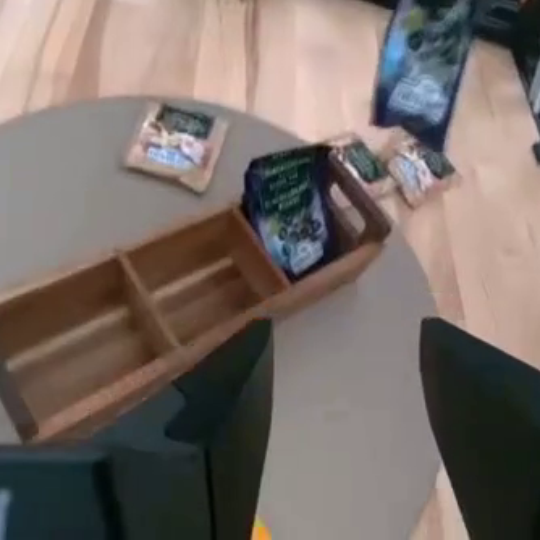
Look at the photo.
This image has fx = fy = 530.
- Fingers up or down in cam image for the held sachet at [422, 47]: up
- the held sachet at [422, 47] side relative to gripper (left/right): right
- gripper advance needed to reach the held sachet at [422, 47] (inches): 5.5
